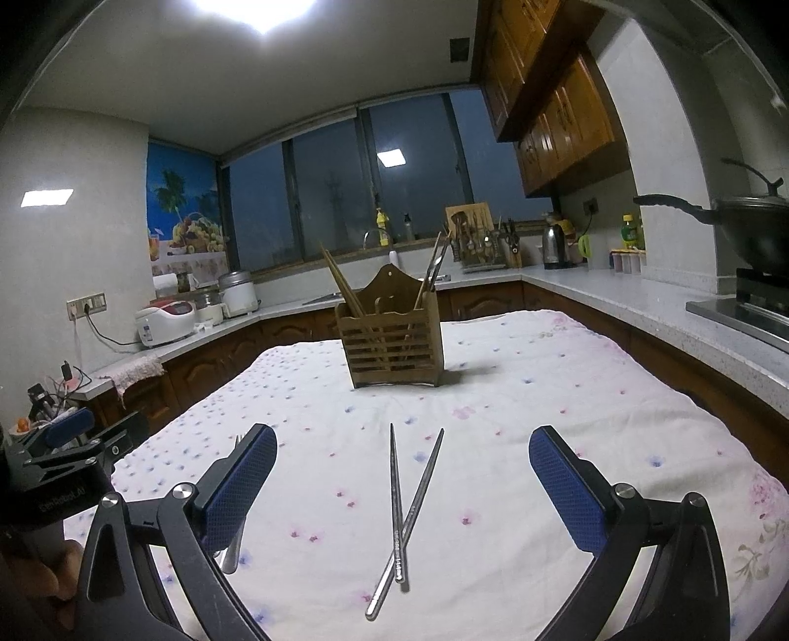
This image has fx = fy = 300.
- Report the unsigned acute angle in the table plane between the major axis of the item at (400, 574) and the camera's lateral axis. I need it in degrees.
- 88 deg.
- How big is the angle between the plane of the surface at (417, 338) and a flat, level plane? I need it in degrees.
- 88 deg.
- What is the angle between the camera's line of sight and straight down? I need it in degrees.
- 79 deg.
